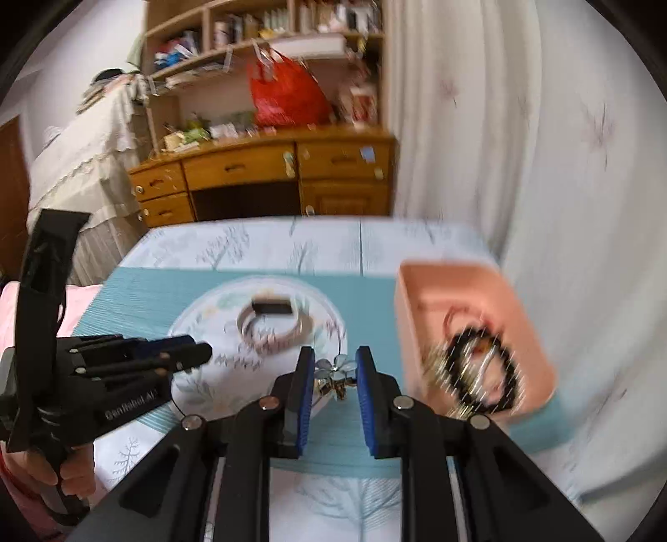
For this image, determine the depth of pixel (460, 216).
about 0.525 m
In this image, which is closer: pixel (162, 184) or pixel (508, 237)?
pixel (508, 237)
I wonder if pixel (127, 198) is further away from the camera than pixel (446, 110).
yes
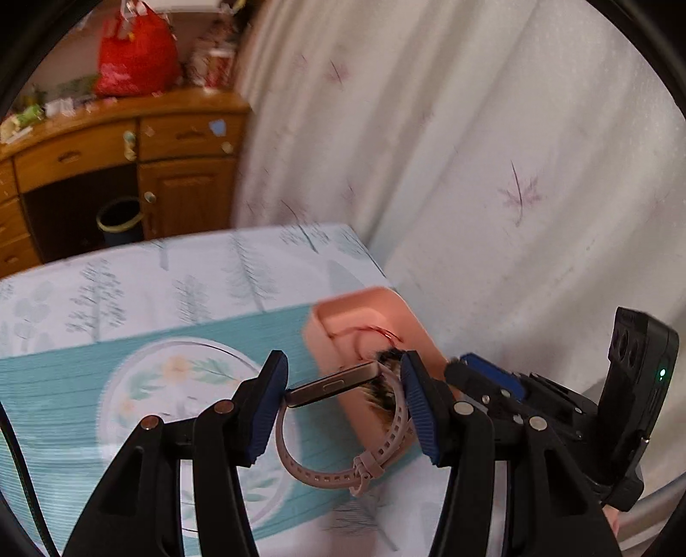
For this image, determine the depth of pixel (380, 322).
about 0.353 m
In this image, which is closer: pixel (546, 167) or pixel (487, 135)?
pixel (546, 167)
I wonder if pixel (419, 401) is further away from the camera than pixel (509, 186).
no
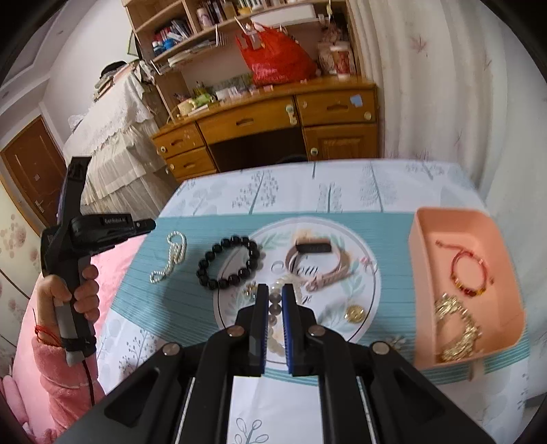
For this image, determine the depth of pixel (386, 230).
about 0.252 m
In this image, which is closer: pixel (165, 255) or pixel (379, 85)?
pixel (165, 255)
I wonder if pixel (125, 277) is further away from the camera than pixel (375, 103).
no
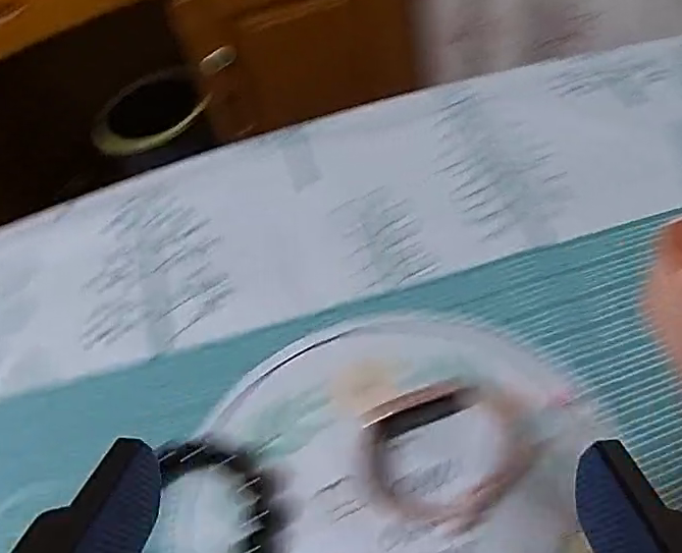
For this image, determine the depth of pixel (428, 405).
about 0.279 m
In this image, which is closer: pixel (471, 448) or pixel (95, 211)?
pixel (471, 448)
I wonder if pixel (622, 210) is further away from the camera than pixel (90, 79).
no
